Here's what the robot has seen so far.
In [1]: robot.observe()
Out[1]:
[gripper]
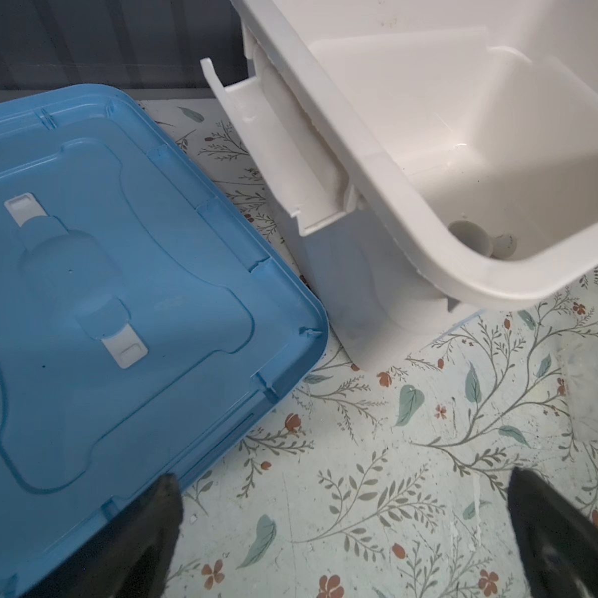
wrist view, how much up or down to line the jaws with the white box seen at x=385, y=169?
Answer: up 7.3 centimetres
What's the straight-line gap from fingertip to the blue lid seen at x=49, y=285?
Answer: roughly 26.0 centimetres
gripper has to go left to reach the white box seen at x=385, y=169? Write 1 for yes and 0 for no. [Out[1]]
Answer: 0
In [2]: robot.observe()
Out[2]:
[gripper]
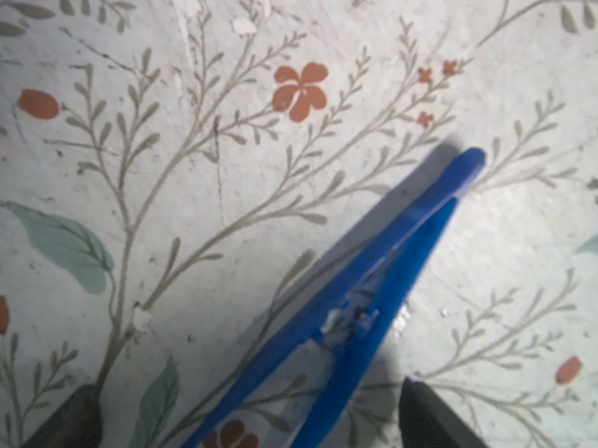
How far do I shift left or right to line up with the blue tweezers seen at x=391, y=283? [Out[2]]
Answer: right 3.5 centimetres
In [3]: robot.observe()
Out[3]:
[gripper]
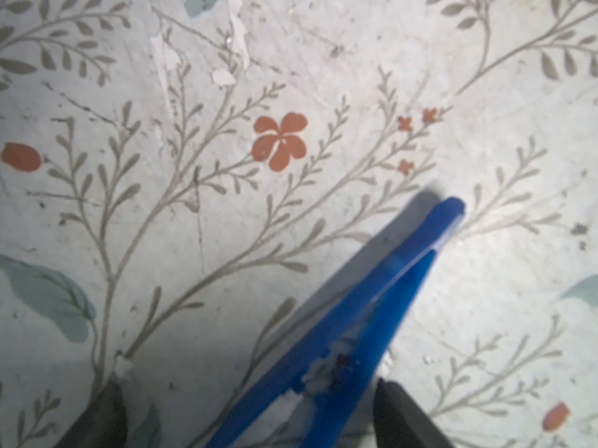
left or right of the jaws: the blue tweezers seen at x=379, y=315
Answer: right
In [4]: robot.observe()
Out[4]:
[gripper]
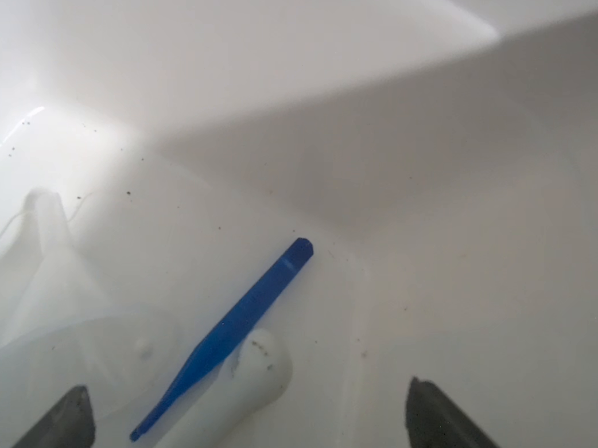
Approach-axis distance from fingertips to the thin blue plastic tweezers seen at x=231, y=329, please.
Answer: roughly 5.9 centimetres
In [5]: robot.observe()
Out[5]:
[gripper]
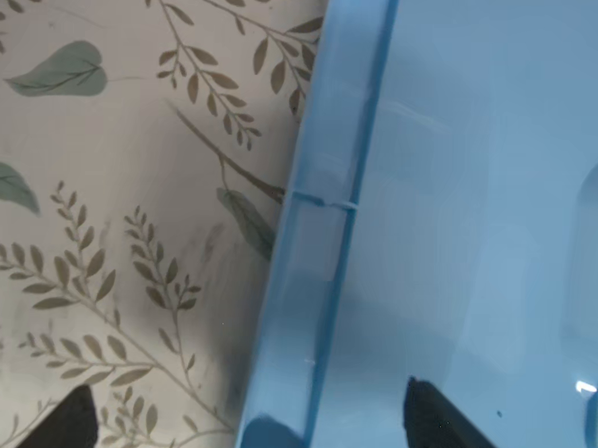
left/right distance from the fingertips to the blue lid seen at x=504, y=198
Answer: right 8.5 centimetres
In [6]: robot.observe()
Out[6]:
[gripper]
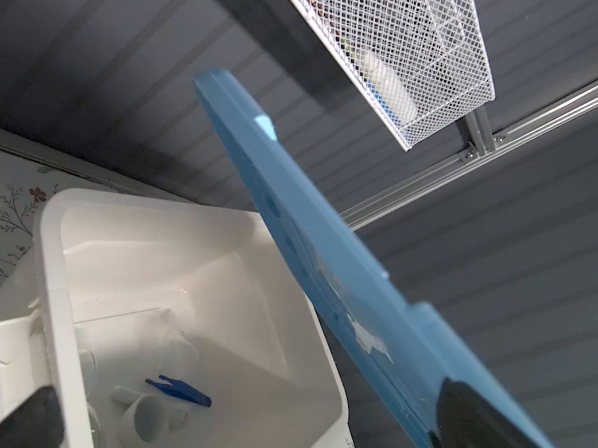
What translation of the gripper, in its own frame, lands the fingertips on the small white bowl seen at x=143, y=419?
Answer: left 10.5 centimetres / down 28.1 centimetres / forward 18.8 centimetres
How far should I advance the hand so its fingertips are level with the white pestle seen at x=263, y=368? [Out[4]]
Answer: roughly 5.1 centimetres
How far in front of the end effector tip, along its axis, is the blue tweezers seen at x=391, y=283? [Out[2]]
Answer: roughly 1.3 centimetres
